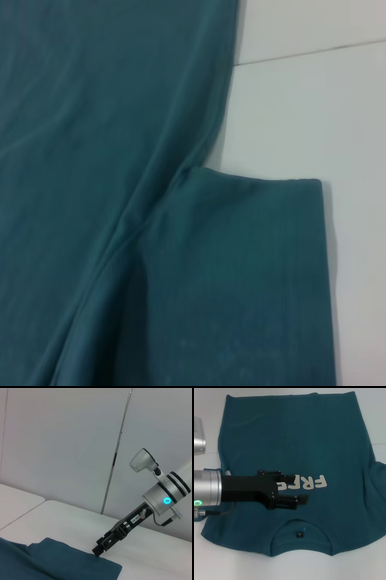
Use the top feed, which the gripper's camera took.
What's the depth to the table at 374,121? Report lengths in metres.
0.285 m
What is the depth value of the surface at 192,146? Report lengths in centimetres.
30.5 cm
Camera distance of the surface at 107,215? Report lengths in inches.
11.5 in
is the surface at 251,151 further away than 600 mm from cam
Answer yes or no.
No
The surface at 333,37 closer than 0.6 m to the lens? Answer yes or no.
Yes
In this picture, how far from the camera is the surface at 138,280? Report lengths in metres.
0.259 m
